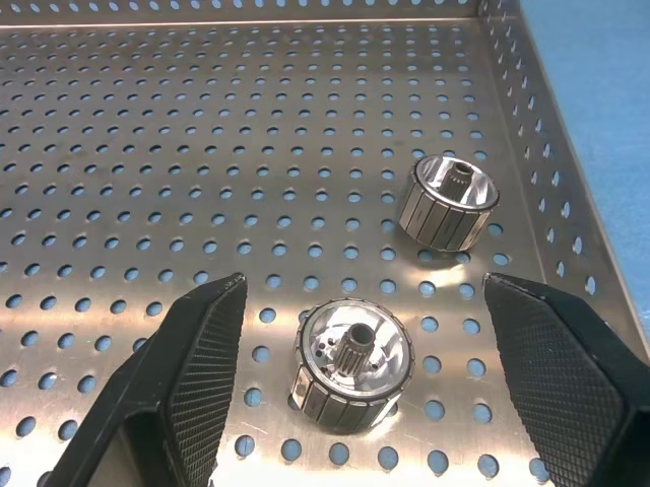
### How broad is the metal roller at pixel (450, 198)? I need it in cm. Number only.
3.9

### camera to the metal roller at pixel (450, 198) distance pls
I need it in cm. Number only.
17.3

